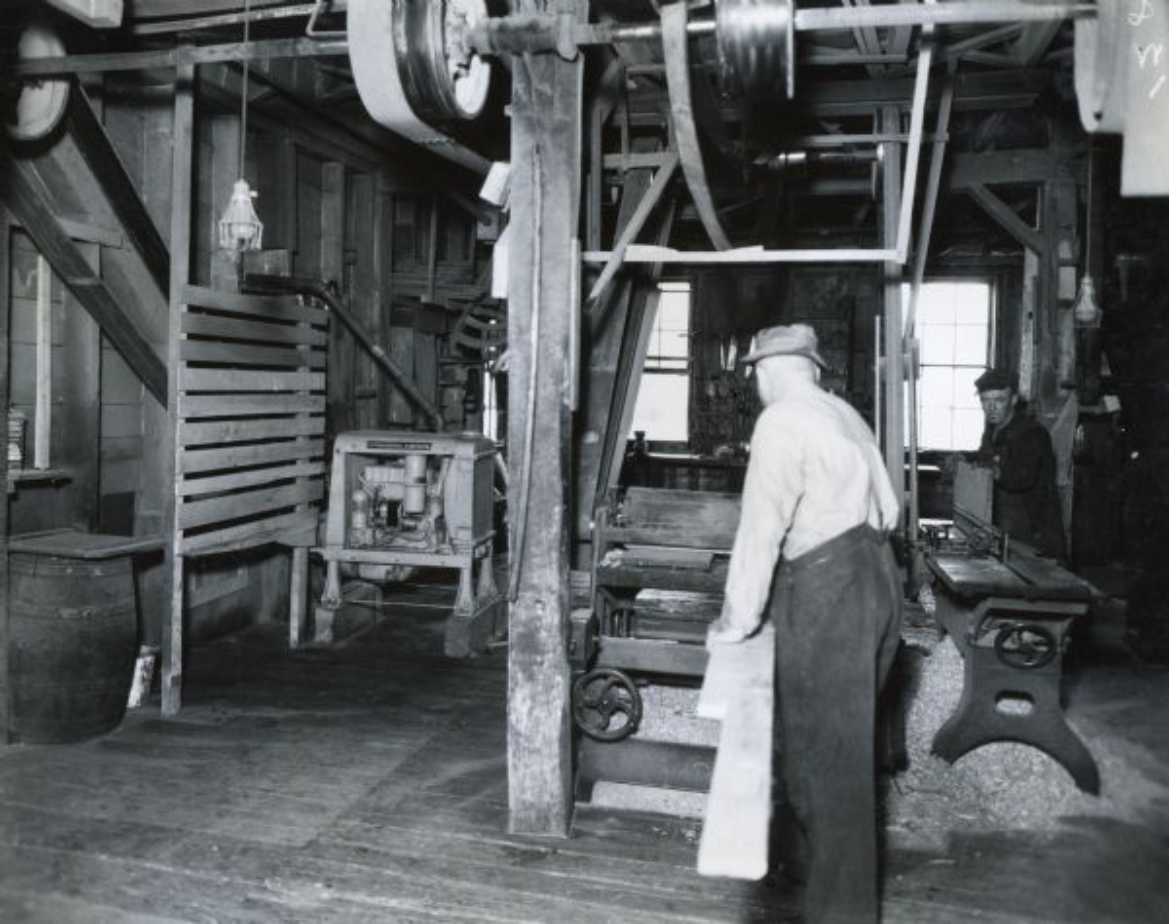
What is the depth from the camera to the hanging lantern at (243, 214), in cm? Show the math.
Opposite edges: (243, 178), (239, 251)
Actual span parallel to the image plane ≈ 38.2 cm
Apparent span = √((243 − 239)² + (251 − 178)²) = 73 px
Focal length ≈ 980 px
Depth = focal length × actual span / apparent span = 980 × 38.2 / 73 = 512.8 cm
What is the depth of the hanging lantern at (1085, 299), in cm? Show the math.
Opposite edges: (1087, 273), (1087, 326)
Actual span parallel to the image plane ≈ 37.6 cm
Apparent span = 326 − 273 = 53 px
Depth = focal length × actual span / apparent span = 980 × 37.6 / 53 = 695.2 cm
